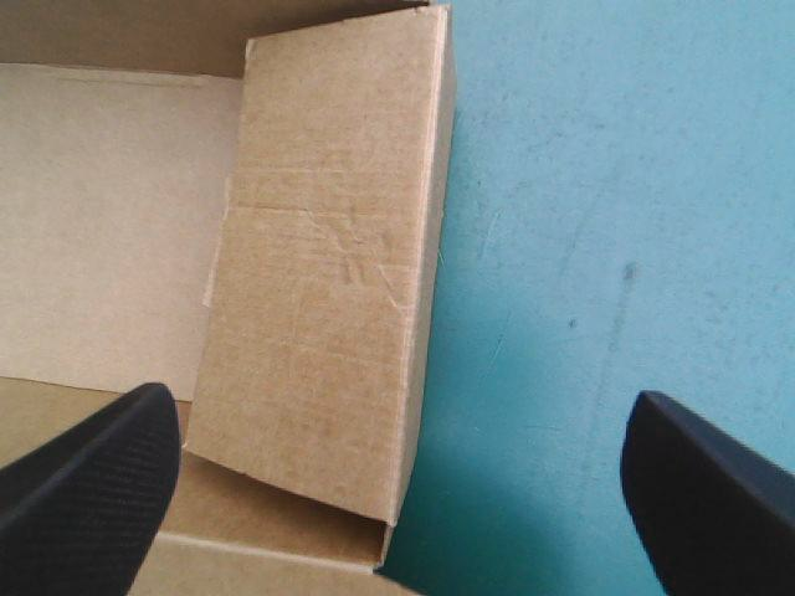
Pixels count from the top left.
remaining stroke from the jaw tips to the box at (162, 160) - 23.2 cm
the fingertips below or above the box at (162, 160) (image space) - below
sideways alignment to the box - 12.9 cm left
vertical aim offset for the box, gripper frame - 1.0 cm up
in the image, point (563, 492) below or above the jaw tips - below
